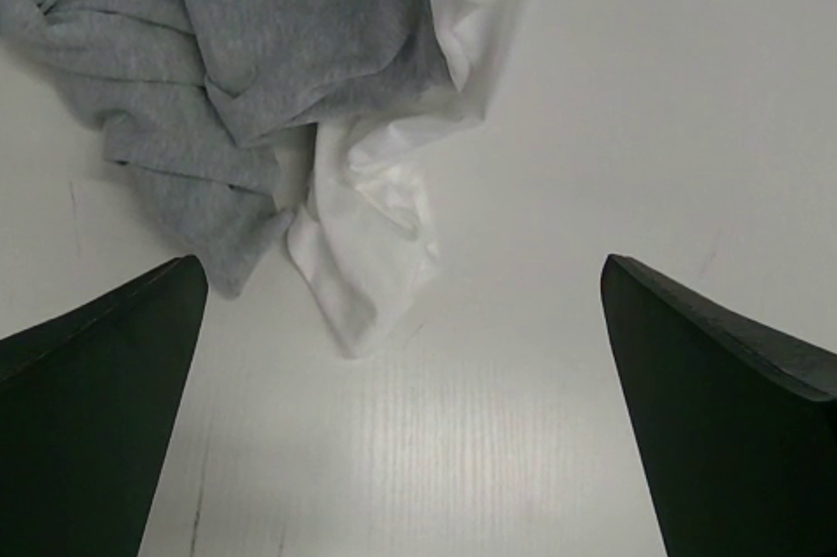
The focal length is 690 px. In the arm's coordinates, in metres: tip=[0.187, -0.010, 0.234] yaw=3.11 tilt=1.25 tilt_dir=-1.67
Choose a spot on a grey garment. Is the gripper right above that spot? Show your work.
Grey garment: pixel (251, 4)
Spot straight below the gripper: (323, 372)
Offset right in the image ≈ -0.048 m
Offset up in the image ≈ 0.167 m
Image right, in the arm's axes = (cos(yaw), sin(yaw)) = (cos(3.11), sin(3.11)) = (-1.000, 0.032)
Image up, in the arm's axes = (-sin(yaw), cos(yaw)) = (-0.032, -1.000)
Move = offset right · image right + offset up · image up = -0.048 · (-1.000, 0.032) + 0.167 · (-0.032, -1.000) = (0.043, -0.169) m
New position = tip + move = (0.187, -0.010) + (0.043, -0.169) = (0.230, -0.179) m
Length of the move = √(0.043² + (-0.169)²) = 0.174 m
Lined up (within 0.02 m)? 0.174 ≥ 0.02, so no
